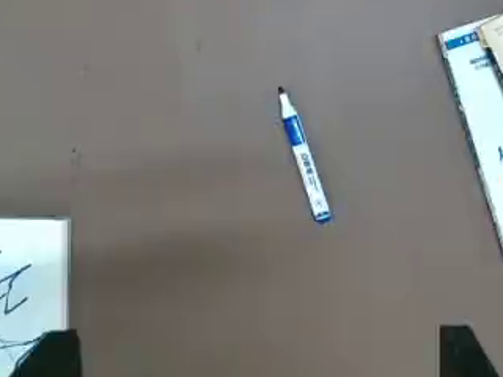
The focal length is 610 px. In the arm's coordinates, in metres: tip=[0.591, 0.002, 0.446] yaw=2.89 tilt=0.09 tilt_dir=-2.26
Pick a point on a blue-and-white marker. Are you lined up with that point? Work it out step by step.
Blue-and-white marker: pixel (291, 121)
Spot straight below the gripper: (275, 158)
Offset right in the picture ≈ 0.016 m
Offset up in the picture ≈ 0.036 m
Picture right, in the arm's axes = (cos(yaw), sin(yaw)) = (cos(2.89), sin(2.89)) = (-0.969, 0.249)
Picture up, in the arm's axes = (-sin(yaw), cos(yaw)) = (-0.249, -0.969)
Move = offset right × picture right + offset up × picture up = 0.016 × (-0.969, 0.249) + 0.036 × (-0.249, -0.969) = (-0.024, -0.031) m
Target = tip + move = (0.591, 0.002) + (-0.024, -0.031) = (0.567, -0.029) m
Distance to move = √((-0.024)² + (-0.031)²) = 0.039 m
Lined up (within 0.02 m)? 0.039 ≥ 0.02, so no
